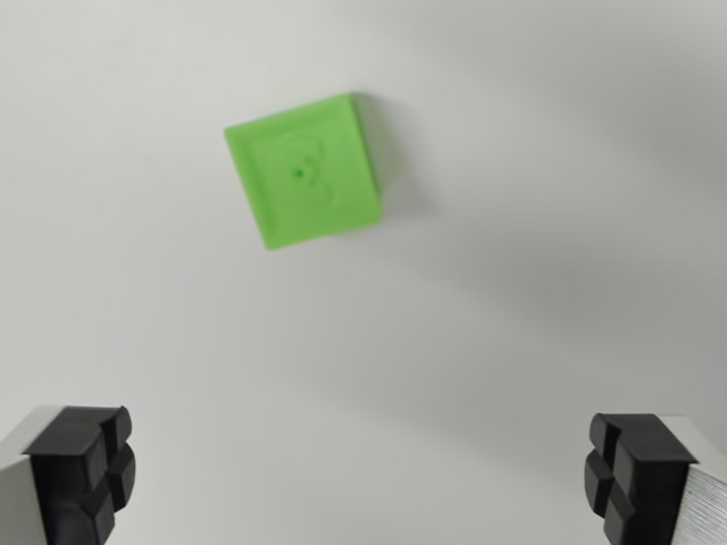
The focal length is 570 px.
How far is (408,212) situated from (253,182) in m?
0.089

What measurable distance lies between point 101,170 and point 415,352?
0.194 metres

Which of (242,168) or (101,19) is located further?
(101,19)

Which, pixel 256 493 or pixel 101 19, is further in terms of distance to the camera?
pixel 256 493

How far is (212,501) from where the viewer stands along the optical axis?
1.183 feet

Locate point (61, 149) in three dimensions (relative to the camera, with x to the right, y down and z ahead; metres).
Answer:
(-0.159, -0.064, 0.298)

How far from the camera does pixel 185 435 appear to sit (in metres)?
0.347

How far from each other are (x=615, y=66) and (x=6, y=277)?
1.108 feet

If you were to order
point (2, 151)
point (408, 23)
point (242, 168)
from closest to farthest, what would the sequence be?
point (242, 168) → point (408, 23) → point (2, 151)

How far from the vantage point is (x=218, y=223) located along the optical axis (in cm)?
30.8

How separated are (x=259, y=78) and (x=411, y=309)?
14.4 cm

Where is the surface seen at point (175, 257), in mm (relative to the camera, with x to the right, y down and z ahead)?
(-107, -9, 314)

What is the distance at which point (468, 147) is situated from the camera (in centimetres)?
29.3

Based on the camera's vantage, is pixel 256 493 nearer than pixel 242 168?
No

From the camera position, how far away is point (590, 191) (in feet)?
0.978

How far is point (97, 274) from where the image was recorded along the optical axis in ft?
1.043

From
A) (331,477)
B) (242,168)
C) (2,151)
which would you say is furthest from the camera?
(331,477)

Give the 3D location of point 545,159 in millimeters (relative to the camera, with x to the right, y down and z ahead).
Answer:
(88, -59, 294)

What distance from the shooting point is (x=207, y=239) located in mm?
311

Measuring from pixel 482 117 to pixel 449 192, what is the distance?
0.040 meters

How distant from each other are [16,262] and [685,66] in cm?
36.0

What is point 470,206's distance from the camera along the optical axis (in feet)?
0.991

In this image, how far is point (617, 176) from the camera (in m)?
0.296
